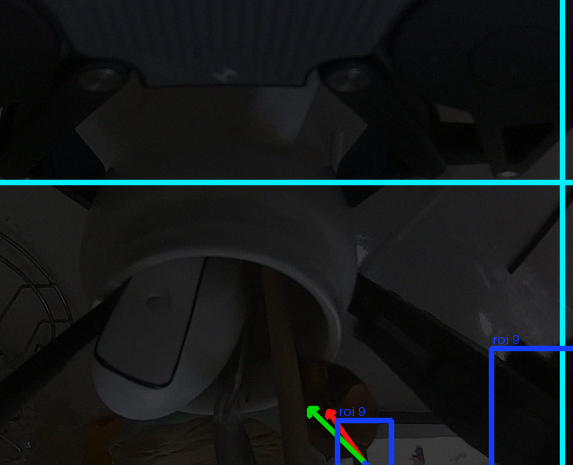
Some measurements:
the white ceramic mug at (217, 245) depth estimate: 8 centimeters.
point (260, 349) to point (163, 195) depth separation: 2 centimeters.
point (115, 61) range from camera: 6 centimeters.
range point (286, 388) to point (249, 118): 6 centimeters.
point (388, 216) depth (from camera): 23 centimeters.
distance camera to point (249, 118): 10 centimeters.
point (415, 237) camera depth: 24 centimeters.
